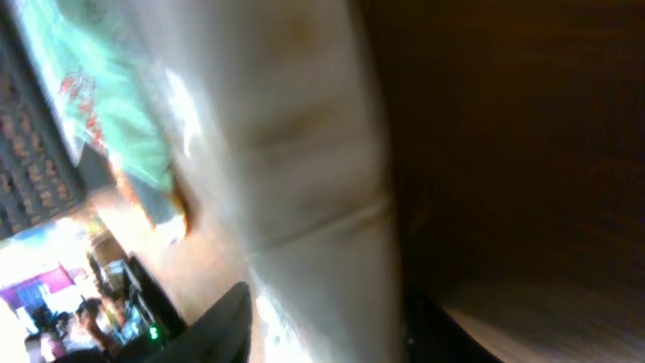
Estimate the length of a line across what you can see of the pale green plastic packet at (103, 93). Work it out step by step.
Actual span ~ 4.1 cm
Edges: (57, 110), (136, 82)
Span in the image = sqrt((136 - 57)**2 + (110 - 82)**2) = 84 px
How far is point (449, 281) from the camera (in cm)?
8.7
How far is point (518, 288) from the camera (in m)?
0.073
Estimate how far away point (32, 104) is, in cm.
39.7
